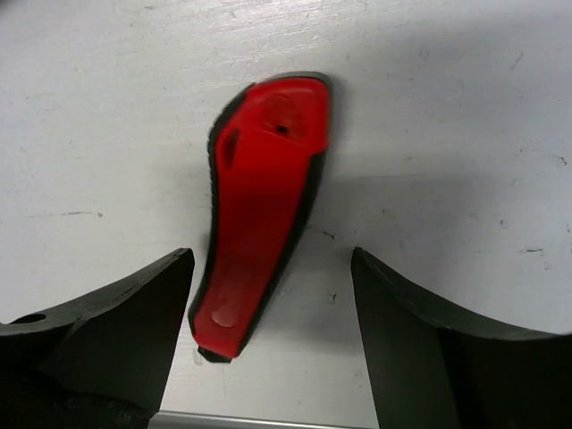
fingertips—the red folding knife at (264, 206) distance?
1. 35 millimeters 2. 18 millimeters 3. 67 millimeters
1
